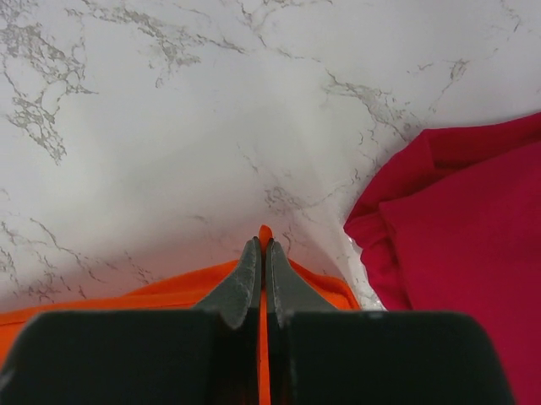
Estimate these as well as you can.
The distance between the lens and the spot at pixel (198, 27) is 20 centimeters.
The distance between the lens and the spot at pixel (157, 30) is 21 centimeters.
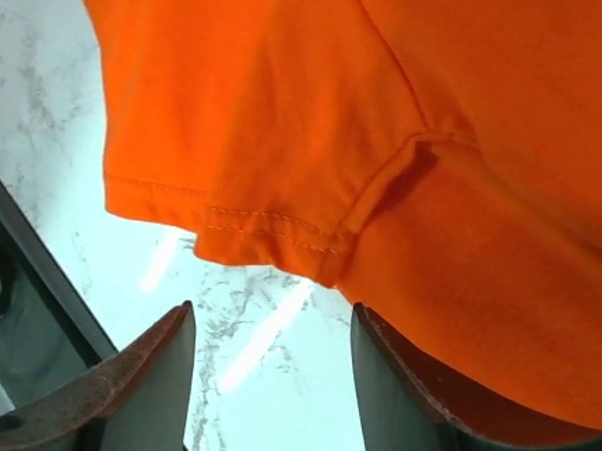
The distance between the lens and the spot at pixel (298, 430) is 22 centimeters.
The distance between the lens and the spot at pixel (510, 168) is 13 centimeters.
